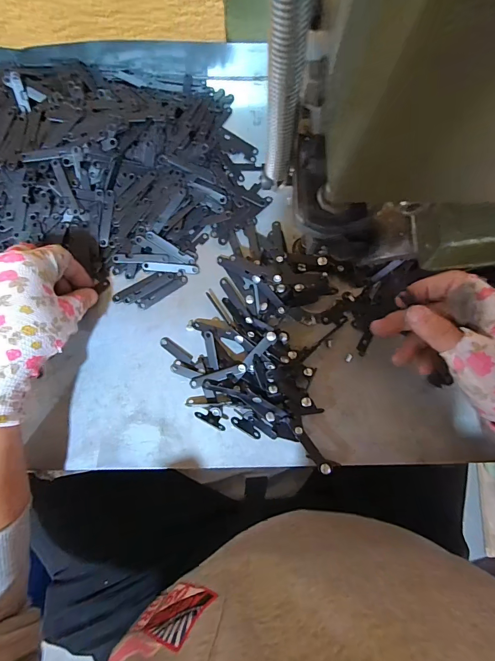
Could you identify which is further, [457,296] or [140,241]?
[140,241]

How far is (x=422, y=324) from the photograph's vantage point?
0.874 ft

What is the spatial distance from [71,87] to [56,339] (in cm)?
25.6

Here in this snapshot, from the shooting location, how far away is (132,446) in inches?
12.38

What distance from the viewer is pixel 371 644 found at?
206mm

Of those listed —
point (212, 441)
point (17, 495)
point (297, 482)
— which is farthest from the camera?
point (297, 482)

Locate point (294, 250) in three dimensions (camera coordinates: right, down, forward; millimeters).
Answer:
(45, -76, 345)

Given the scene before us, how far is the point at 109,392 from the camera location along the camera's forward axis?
1.055ft

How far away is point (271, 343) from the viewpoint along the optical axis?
30.9 cm

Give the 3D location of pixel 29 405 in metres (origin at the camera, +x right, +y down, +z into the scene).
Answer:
(-0.191, 0.066, 0.317)

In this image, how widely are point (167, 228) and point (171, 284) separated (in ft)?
0.174

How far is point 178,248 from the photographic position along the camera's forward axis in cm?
34.6

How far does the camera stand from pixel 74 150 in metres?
0.325

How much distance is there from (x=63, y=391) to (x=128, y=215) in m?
0.172

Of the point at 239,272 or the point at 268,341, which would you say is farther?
the point at 239,272

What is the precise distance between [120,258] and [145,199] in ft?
0.201

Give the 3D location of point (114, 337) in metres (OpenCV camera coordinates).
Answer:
(-0.122, 0.006, 0.331)

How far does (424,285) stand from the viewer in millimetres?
271

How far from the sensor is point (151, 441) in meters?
0.315

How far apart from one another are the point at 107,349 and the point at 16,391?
0.317ft

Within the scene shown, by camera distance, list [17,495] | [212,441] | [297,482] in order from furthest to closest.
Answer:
[297,482], [212,441], [17,495]

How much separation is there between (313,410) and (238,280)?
0.452ft

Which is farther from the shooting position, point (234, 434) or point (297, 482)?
point (297, 482)
